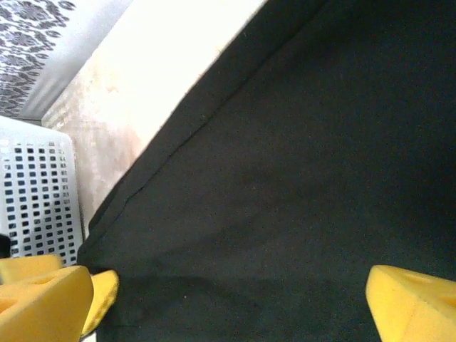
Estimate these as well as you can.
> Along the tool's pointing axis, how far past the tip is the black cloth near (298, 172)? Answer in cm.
7.1 cm
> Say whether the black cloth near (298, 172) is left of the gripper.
no
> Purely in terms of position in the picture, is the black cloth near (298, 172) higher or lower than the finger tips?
higher
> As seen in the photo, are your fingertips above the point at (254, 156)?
no
